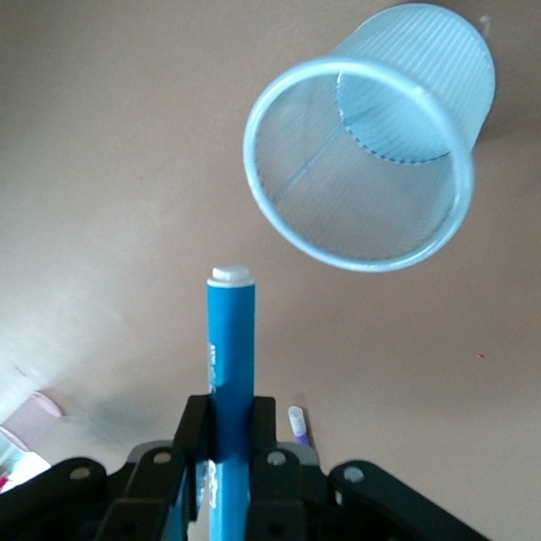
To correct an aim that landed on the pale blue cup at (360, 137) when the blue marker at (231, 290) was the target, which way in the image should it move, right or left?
left

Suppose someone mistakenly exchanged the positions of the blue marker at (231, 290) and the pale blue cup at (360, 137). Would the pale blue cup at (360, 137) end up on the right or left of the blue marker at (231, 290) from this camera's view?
left

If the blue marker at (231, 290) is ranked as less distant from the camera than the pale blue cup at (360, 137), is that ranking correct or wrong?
correct

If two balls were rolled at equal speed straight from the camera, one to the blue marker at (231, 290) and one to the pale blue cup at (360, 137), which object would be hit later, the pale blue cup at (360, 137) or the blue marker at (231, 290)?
the pale blue cup

